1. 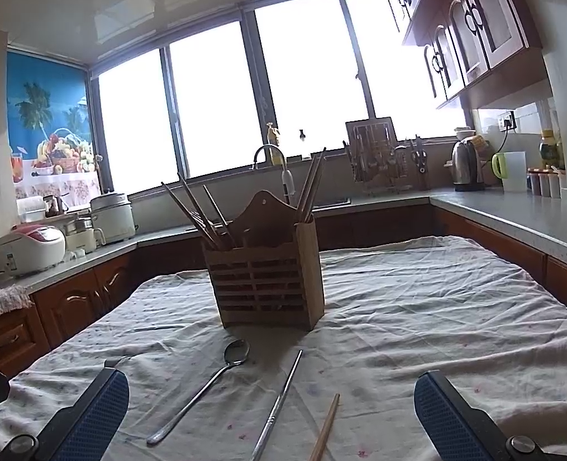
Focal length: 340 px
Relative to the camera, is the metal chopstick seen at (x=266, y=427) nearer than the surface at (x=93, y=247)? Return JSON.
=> {"result": true}
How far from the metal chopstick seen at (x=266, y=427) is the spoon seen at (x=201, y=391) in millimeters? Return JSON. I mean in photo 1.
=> {"result_mm": 102}
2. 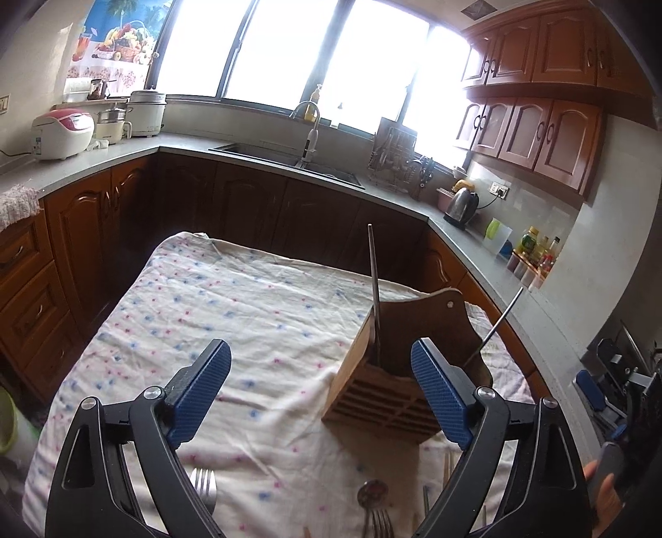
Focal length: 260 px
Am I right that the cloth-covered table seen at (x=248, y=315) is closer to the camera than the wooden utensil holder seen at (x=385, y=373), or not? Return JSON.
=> {"result": false}
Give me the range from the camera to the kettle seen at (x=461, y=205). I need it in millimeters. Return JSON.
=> {"result_mm": 1219}
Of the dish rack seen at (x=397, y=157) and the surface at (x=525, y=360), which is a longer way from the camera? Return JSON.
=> {"result": "dish rack seen at (x=397, y=157)"}
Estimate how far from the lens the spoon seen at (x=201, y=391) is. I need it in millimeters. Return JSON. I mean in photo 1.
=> {"result_mm": 322}
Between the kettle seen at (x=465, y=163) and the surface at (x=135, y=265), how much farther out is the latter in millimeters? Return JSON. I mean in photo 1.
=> {"result_mm": 263}
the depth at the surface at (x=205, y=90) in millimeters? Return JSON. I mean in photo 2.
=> {"result_mm": 1447}
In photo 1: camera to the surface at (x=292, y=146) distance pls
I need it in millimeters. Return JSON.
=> {"result_mm": 2165}
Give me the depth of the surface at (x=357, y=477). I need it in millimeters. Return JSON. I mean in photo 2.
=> {"result_mm": 211}
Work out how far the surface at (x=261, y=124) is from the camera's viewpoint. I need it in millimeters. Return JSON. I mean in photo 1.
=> {"result_mm": 2222}
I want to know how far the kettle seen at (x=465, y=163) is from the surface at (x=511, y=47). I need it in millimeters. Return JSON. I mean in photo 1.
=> {"result_mm": 654}
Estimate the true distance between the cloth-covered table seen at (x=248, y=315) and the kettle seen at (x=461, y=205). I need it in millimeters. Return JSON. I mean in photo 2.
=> {"result_mm": 1305}
